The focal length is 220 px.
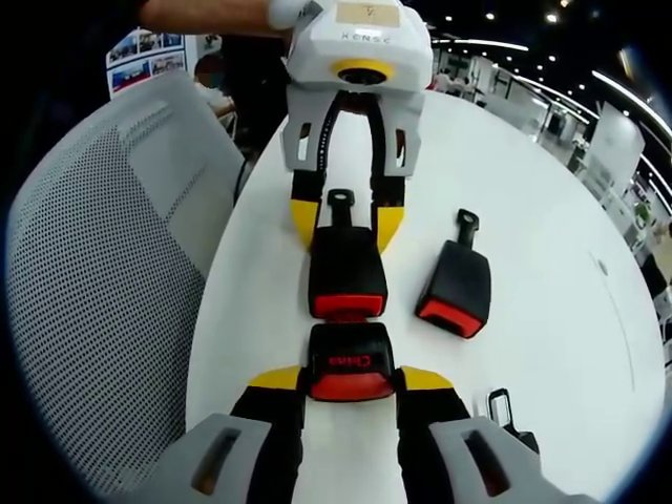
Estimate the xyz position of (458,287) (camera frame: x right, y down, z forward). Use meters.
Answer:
(0.081, 0.019, 0.143)

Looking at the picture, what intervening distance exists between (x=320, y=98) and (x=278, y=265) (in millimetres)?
136

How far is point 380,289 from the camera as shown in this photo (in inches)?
5.53

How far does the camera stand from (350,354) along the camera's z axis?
110 millimetres

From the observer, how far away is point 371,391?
103mm

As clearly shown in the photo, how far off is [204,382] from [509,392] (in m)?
0.230

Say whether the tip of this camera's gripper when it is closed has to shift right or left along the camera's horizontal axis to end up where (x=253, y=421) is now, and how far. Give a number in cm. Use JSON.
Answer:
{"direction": "left", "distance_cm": 3.4}

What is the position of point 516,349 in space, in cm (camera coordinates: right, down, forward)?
(14.8, 7.6, 13.8)

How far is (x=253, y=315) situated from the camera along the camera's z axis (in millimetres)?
155

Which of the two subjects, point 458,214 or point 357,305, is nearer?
point 357,305

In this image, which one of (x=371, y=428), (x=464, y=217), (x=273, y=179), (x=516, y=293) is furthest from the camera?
(x=273, y=179)

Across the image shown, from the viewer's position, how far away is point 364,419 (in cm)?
11.3

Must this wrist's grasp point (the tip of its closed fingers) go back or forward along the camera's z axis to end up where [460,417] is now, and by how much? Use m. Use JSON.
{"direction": "back", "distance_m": 0.069}

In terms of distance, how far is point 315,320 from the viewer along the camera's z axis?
15.5 centimetres

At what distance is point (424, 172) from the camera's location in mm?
294

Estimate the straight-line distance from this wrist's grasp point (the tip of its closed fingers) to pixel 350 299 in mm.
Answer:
40

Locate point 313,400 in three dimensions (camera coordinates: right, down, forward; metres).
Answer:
(-0.019, 0.088, 0.120)

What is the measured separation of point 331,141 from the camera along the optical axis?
1.144 feet

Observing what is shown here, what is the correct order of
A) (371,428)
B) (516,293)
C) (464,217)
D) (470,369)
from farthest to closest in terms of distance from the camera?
(464,217)
(516,293)
(470,369)
(371,428)

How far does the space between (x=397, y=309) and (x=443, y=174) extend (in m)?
0.241

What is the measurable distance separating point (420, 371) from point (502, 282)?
5.88 inches

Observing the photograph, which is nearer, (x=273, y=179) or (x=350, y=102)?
(x=350, y=102)

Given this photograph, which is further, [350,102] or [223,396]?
[350,102]

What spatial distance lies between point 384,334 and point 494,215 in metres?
0.237

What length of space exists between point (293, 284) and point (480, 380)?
0.541 ft

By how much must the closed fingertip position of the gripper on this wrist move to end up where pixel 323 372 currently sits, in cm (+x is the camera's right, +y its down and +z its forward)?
(-1.4, -0.5, -2.2)

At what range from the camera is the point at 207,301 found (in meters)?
0.158
